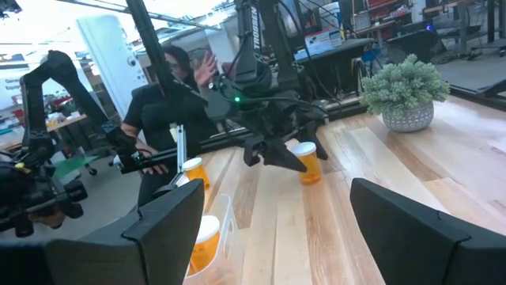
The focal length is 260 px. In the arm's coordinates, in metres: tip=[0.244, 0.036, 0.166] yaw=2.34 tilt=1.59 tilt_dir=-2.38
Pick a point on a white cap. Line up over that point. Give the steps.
White cap: at (209, 222)
Going straight down, the gripper lands: below the image
Error right in the image ≈ -0.098 m
Error up in the image ≈ 0.165 m
Image right, in the arm's axes = (cos(yaw), sin(yaw)) = (cos(2.34), sin(2.34)) = (-0.696, 0.718)
Image up, in the arm's axes = (-sin(yaw), cos(yaw)) = (-0.718, -0.696)
Move = error right · image right + error up · image up = -0.098 · (-0.696, 0.718) + 0.165 · (-0.718, -0.696) = (-0.050, -0.185) m
Goal = tip + move = (0.244, 0.036) + (-0.050, -0.185) = (0.194, -0.149) m
Distance to move = √((-0.050)² + (-0.185)²) = 0.192 m
Lined up before moving (within 0.02 m)? 0.192 ≥ 0.02, so no
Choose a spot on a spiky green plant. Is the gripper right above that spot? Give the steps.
Spiky green plant: at (406, 84)
Going straight down, the gripper lands: below the image
Error right in the image ≈ 0.252 m
Error up in the image ≈ 0.365 m
Image right, in the arm's axes = (cos(yaw), sin(yaw)) = (cos(2.34), sin(2.34)) = (-0.696, 0.718)
Image up, in the arm's axes = (-sin(yaw), cos(yaw)) = (-0.718, -0.696)
Move = error right · image right + error up · image up = 0.252 · (-0.696, 0.718) + 0.365 · (-0.718, -0.696) = (-0.437, -0.073) m
Goal = tip + move = (0.244, 0.036) + (-0.437, -0.073) = (-0.193, -0.037) m
Distance to move = √((-0.437)² + (-0.073)²) = 0.443 m
Lined up (within 0.02 m)? 0.443 ≥ 0.02, so no
